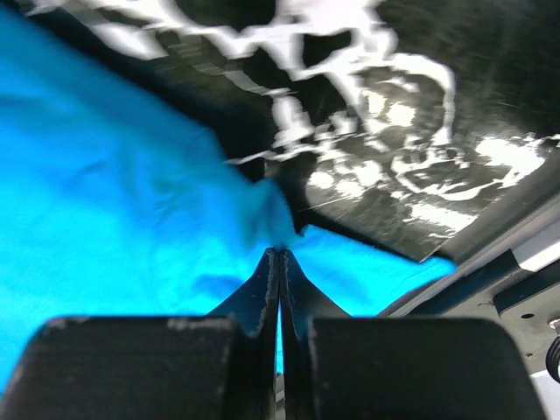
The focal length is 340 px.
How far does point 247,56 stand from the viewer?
0.100 meters

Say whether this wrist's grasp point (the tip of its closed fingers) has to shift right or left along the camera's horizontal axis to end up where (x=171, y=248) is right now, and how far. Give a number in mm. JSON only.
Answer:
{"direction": "left", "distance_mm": 55}

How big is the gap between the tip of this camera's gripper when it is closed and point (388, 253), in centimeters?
5.6

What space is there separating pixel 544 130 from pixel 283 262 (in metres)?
0.099

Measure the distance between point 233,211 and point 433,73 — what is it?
0.091 metres

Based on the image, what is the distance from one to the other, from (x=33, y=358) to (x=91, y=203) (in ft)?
0.437

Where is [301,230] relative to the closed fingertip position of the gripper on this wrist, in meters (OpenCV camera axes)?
(0.010, -0.012, 0.007)

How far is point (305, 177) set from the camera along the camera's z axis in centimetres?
13.4

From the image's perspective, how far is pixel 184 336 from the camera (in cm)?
3.3

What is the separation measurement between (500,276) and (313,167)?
0.123 metres

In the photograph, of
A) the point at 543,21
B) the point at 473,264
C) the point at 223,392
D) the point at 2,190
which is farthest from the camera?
the point at 473,264

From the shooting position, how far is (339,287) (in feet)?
0.596

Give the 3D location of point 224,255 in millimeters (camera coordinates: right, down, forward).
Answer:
(-30, 21, 173)

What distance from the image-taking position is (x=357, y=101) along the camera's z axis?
109mm

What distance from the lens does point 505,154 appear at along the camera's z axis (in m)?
0.120

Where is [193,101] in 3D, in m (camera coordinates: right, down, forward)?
(-0.030, -0.037, 0.113)

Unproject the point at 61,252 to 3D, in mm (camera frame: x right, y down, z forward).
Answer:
(-118, 21, 180)

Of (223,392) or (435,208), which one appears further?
(435,208)

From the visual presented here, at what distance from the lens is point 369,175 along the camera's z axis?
13.1 cm

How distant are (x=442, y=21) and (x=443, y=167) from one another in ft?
0.172

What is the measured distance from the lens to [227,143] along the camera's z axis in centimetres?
12.4

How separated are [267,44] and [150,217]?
0.095 meters

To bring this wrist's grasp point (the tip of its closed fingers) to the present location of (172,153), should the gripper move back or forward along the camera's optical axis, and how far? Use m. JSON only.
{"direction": "back", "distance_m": 0.025}

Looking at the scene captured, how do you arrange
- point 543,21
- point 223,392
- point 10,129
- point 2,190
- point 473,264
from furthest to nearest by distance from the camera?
1. point 473,264
2. point 2,190
3. point 10,129
4. point 543,21
5. point 223,392

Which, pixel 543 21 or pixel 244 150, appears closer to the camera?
pixel 543 21

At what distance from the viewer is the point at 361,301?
0.192 meters

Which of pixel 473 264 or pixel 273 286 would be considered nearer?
pixel 273 286
